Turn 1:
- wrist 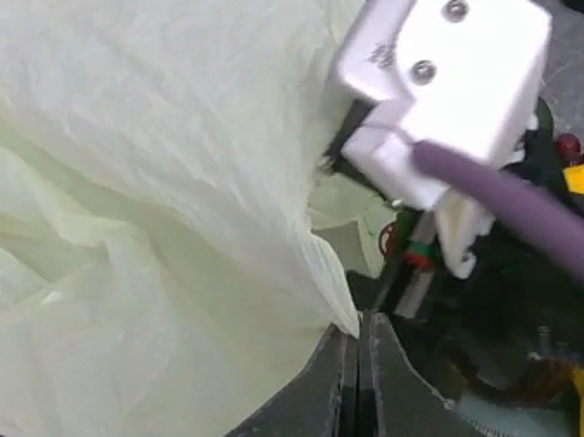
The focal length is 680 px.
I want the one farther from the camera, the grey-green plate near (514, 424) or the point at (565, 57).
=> Looks like the point at (565, 57).
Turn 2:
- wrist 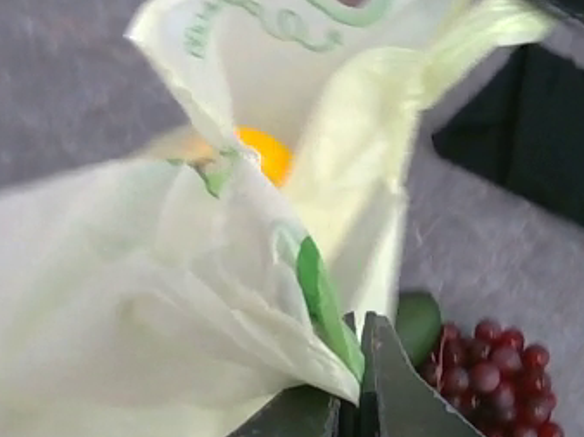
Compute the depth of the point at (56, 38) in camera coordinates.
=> Its depth is about 572 mm.
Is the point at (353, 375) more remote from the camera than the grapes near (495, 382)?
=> No.
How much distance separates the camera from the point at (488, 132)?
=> Close to 667 mm.
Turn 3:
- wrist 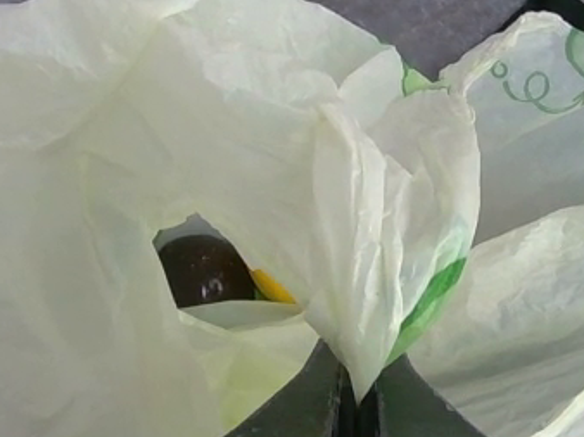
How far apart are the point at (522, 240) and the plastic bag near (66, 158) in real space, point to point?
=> I'd say 208 mm.
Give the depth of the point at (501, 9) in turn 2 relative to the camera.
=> Estimated at 226 mm.
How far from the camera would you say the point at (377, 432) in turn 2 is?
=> The camera is 84 mm from the point at (377, 432) in turn 2.
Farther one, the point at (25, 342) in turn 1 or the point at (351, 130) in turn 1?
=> the point at (25, 342) in turn 1
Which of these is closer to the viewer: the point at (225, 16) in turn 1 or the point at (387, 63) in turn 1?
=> It looks like the point at (387, 63) in turn 1 is nearer.
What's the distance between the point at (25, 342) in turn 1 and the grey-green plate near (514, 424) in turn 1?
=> That's roughly 266 mm.
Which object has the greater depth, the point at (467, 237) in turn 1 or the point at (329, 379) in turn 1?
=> Looks like the point at (467, 237) in turn 1.
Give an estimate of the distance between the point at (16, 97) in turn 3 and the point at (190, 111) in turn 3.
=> Roughly 47 mm.
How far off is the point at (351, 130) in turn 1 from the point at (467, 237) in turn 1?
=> I'd say 49 mm.
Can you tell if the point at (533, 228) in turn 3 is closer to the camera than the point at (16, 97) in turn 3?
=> No.
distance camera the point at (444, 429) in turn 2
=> The point at (444, 429) in turn 2 sits about 84 mm away.
